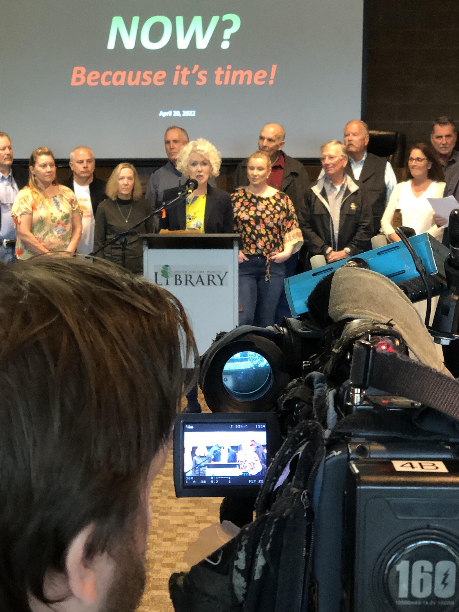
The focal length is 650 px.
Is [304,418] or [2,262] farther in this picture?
[304,418]

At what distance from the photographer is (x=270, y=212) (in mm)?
3777

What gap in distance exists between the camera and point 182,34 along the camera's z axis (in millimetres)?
5547

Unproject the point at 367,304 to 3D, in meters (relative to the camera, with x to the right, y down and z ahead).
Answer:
(0.17, 0.00, 0.80)

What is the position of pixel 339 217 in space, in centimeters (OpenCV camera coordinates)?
(68, -55, 403)

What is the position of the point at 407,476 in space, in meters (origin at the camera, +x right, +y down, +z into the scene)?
(0.15, 0.15, 0.57)

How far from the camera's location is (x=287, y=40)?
5582 mm

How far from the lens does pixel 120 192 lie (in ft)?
13.4

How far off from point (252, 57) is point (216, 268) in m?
2.97

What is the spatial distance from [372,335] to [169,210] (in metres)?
3.10

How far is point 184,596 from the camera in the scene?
2.22 ft

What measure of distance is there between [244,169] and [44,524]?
4.32 meters

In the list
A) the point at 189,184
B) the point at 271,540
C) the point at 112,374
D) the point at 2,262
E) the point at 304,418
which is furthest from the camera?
the point at 189,184

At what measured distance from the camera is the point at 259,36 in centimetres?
556

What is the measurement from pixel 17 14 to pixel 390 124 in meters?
3.64

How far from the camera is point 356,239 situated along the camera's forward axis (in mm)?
4000

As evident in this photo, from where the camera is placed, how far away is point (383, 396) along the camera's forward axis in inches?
26.2

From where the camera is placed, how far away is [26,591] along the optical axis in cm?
37

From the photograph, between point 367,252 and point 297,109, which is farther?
point 297,109

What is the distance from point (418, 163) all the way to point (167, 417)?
3956 millimetres

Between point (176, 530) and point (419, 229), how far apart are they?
2.63 metres

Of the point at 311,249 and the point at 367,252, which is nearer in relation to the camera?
the point at 367,252

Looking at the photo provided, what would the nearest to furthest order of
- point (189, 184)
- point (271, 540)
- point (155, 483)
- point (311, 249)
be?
point (271, 540), point (155, 483), point (189, 184), point (311, 249)
